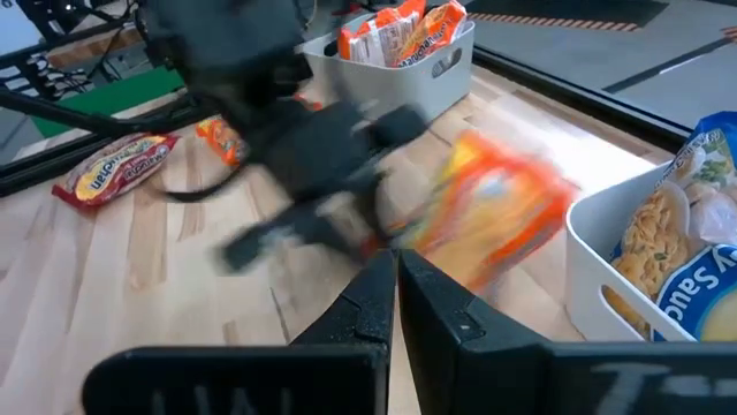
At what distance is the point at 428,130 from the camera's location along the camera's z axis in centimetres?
43.2

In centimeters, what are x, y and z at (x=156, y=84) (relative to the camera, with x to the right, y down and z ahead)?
(-81.6, -47.0, 144.9)

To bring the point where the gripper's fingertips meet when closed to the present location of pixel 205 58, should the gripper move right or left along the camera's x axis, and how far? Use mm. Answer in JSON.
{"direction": "left", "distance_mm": 93}

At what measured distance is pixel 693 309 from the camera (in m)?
0.156

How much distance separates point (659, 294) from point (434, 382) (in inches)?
6.12

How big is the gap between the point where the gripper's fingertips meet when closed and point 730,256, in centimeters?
13.9

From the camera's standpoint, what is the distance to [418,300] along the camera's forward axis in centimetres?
7.8

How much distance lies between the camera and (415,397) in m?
0.224

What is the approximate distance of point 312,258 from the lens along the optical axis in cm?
32.5

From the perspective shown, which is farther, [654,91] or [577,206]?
[654,91]

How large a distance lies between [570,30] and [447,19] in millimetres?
2686

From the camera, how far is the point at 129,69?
1.449 meters

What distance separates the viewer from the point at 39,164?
22.35 inches

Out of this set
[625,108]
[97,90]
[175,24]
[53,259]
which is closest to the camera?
[175,24]

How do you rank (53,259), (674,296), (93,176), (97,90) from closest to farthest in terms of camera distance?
(674,296), (53,259), (93,176), (97,90)

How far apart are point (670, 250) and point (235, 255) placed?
0.788 ft

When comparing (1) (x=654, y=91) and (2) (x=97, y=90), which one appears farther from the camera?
(1) (x=654, y=91)

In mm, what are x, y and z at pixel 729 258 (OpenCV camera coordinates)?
(144, 21, 147)

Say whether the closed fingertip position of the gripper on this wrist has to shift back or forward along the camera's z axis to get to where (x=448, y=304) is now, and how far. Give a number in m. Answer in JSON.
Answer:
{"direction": "back", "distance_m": 0.038}

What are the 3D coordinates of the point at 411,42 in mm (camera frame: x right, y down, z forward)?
(49, -176, 402)

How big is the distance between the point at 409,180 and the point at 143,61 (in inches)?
59.57

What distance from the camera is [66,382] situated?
285 mm

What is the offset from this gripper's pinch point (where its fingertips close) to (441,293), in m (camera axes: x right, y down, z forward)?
(0.005, -0.001, -0.033)

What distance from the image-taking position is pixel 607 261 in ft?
0.707

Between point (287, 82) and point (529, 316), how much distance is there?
0.217m

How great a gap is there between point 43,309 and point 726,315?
19.49 inches

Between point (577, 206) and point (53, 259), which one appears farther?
point (53, 259)
